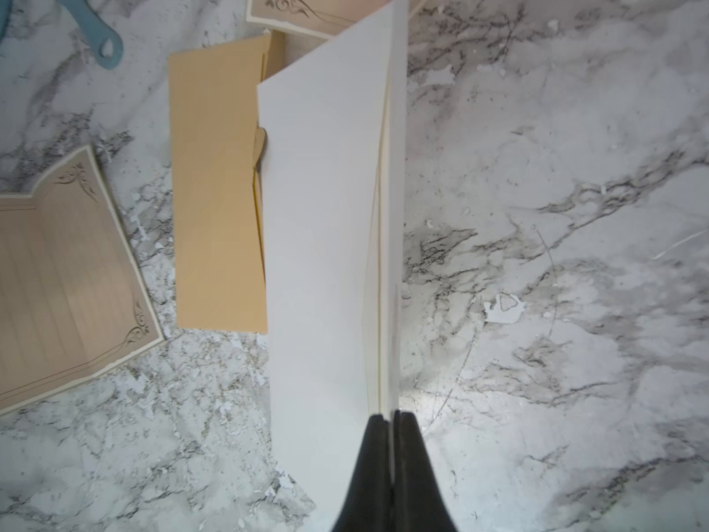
camera depth of the spot at column 481, row 362:
196 mm
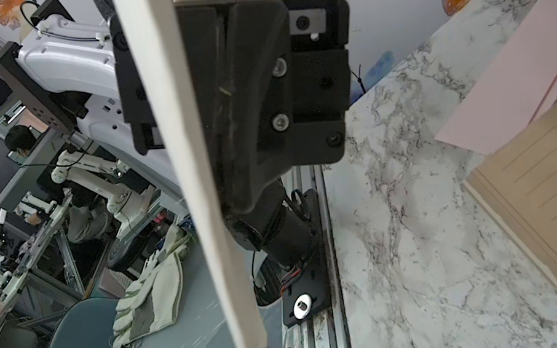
camera depth of the spot at column 414, row 168:
525 mm
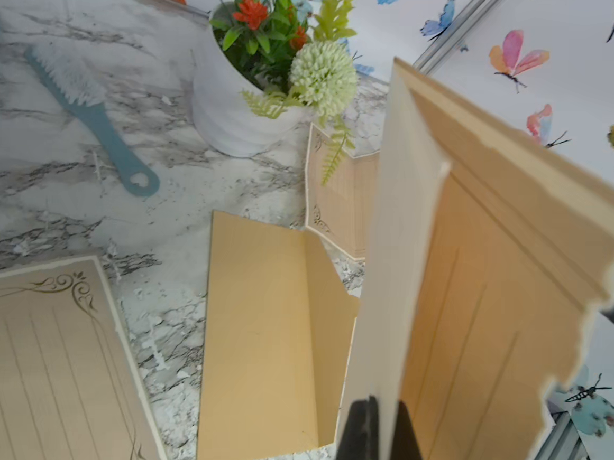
camera depth of the spot at column 158, row 393:
312 mm
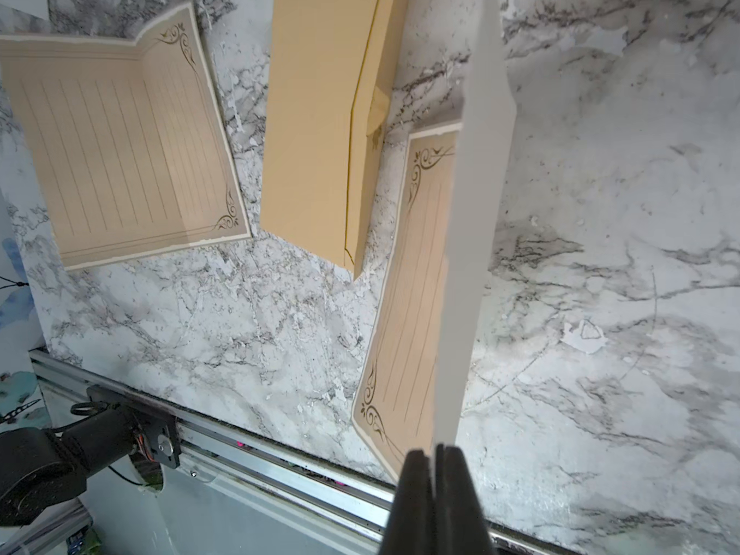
camera depth of the spot at column 504, row 336:
239 mm
